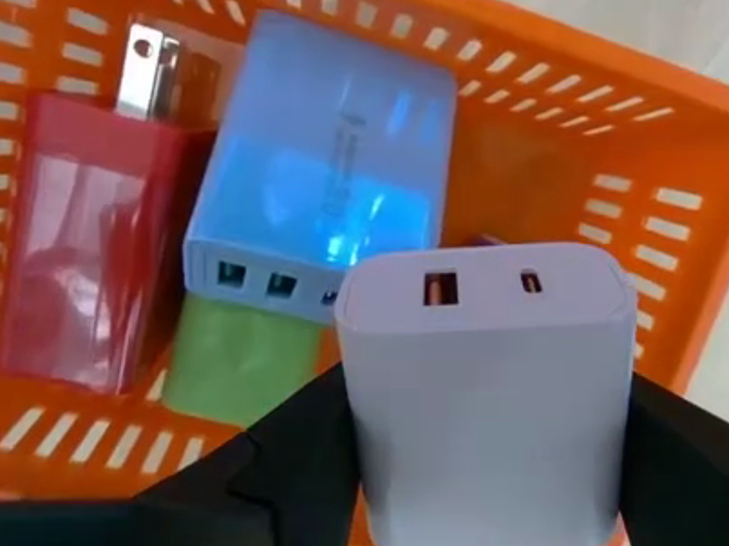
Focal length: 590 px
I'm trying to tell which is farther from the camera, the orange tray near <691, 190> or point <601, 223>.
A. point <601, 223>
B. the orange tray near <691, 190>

A

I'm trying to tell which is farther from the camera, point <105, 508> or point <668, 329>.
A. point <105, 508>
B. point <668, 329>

B

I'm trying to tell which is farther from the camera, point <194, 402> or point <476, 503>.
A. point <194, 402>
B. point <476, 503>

A

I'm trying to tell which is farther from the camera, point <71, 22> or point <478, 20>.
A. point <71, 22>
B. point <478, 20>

A

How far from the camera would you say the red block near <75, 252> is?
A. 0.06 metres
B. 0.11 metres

B

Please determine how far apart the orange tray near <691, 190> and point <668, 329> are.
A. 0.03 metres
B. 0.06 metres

A

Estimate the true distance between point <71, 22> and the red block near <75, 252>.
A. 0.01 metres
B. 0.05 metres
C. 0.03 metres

B

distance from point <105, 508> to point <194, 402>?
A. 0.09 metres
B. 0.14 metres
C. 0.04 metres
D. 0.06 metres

A

